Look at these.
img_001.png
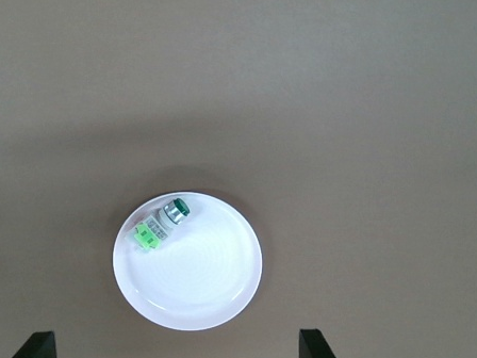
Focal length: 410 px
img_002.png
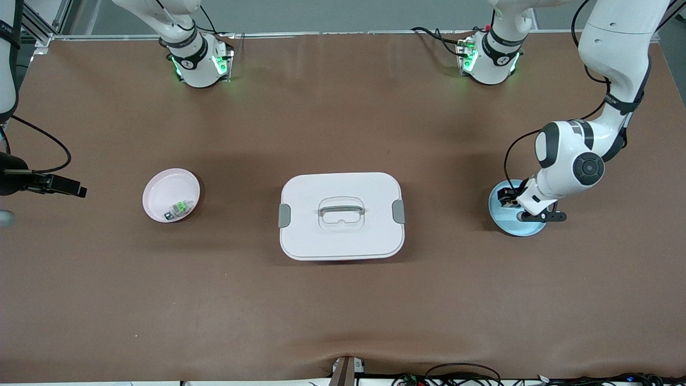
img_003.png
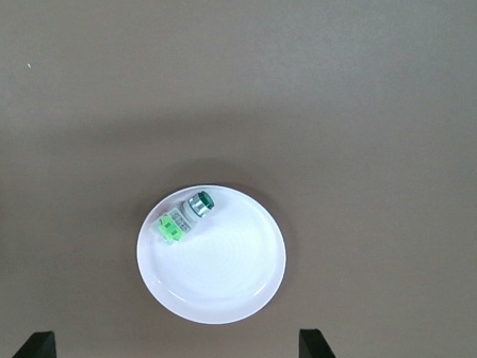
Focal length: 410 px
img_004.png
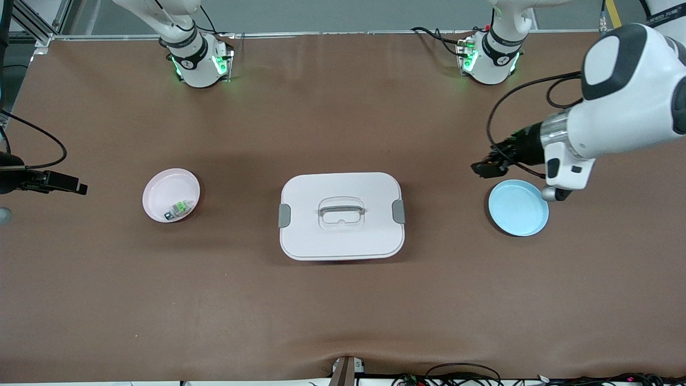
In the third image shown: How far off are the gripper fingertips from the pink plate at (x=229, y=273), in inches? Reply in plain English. About 14.4 inches straight-line.
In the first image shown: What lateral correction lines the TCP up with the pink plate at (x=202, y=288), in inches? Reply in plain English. Looks like 0.5 inches right.
